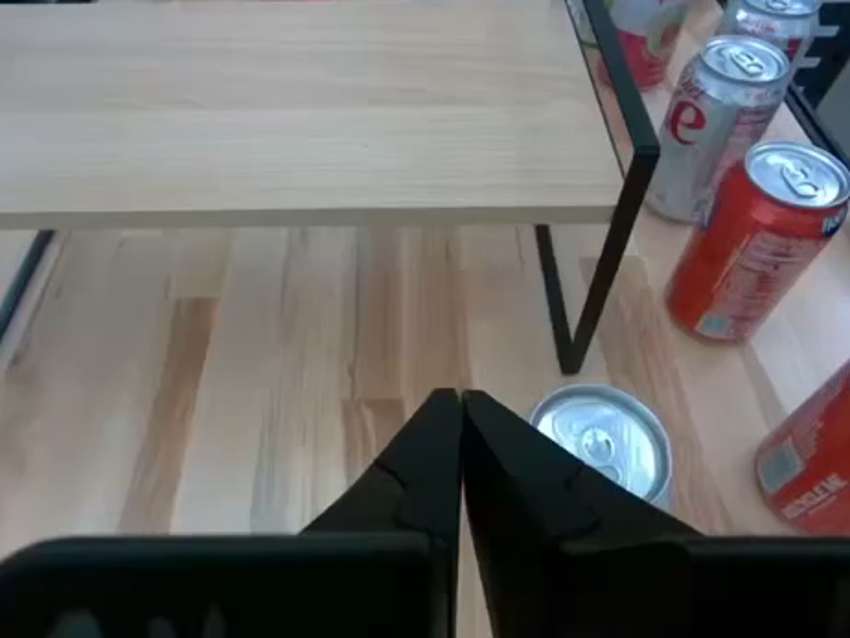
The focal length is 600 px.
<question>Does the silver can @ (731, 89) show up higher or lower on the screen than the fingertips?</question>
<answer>higher</answer>
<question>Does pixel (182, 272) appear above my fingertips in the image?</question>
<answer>yes</answer>
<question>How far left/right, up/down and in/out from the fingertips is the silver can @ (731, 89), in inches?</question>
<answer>right 7.8 inches / up 2.3 inches / forward 12.0 inches</answer>
